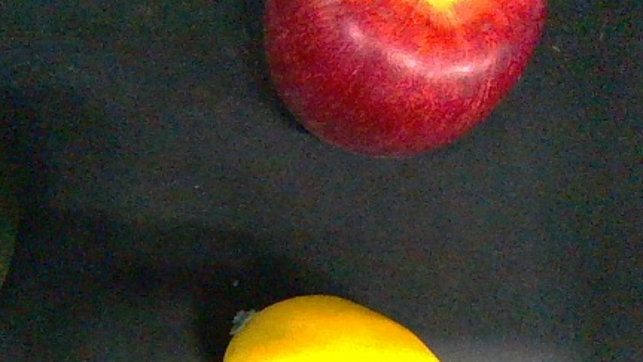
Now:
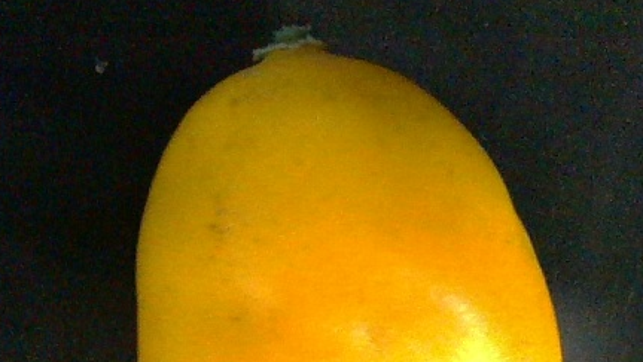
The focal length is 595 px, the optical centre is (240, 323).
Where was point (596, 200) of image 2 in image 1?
[533, 295]
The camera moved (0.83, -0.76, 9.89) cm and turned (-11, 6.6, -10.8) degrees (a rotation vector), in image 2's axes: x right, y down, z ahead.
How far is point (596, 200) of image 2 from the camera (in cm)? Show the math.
In image 1: (533, 295)
Lens distortion: small
Without the rotation = (533, 295) rotated by (11, -6.6, 10.8) degrees = (467, 231)
Disparity in x = 467 - 596 = -129 px
Pixels from centre = 467 - 240 = 227 px
Depth = (focal length · move right - pixels from centre · move ahead) / disparity = (595 · 0.83 - 227 · 9.89) / (-129) = (493.85 - 2245.03) / (-129) = -1751.18 / (-129) = 13.6 cm
